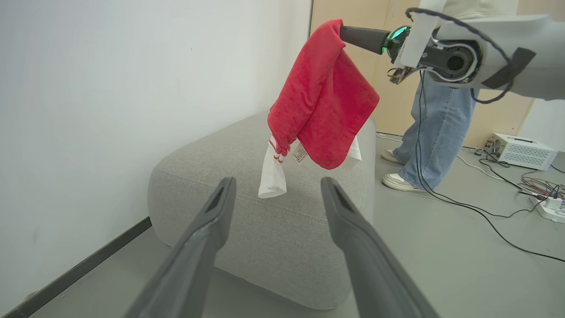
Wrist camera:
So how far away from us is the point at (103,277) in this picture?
Looks like 633 mm.
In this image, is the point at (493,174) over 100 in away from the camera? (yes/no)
No.
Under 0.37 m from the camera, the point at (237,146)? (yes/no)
No.
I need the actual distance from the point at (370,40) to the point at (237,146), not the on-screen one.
approx 426 mm
